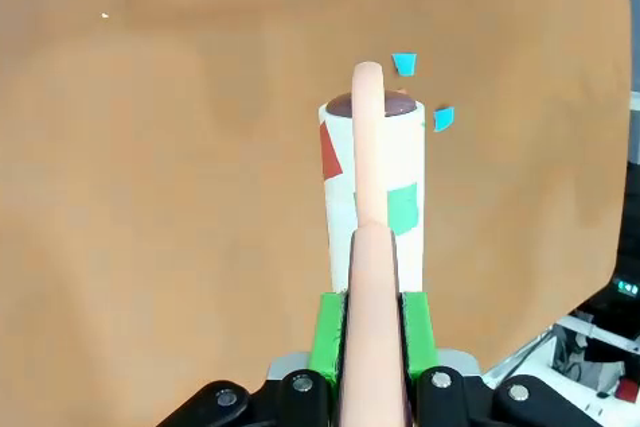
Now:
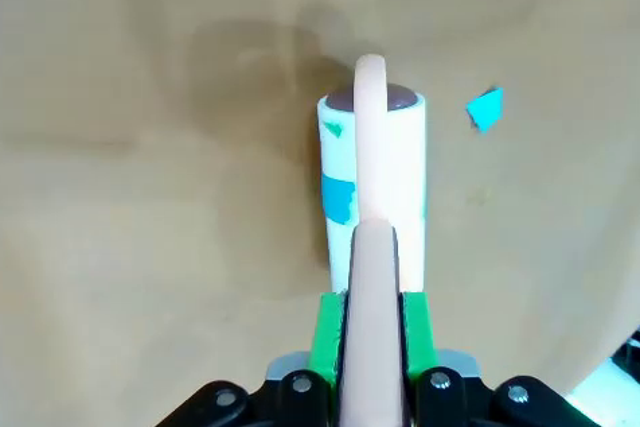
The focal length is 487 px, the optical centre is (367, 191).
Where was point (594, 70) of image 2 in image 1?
[490, 60]
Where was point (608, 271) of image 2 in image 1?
[523, 235]
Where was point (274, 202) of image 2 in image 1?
[284, 83]
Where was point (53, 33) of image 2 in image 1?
out of view
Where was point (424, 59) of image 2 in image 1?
[372, 24]
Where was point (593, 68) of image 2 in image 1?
[489, 58]
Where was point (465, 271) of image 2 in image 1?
hidden
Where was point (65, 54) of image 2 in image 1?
out of view
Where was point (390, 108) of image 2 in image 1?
moved
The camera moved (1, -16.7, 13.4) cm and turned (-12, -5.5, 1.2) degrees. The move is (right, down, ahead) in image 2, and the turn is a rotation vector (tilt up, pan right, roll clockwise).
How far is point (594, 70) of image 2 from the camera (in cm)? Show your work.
Same point in image 1: (490, 60)
Lens distortion: too large to triangulate
Depth by eye ≈ 34.5 cm
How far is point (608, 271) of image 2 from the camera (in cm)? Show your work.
Same point in image 1: (523, 235)
Lens distortion: too large to triangulate
Depth by eye ≈ 49.4 cm
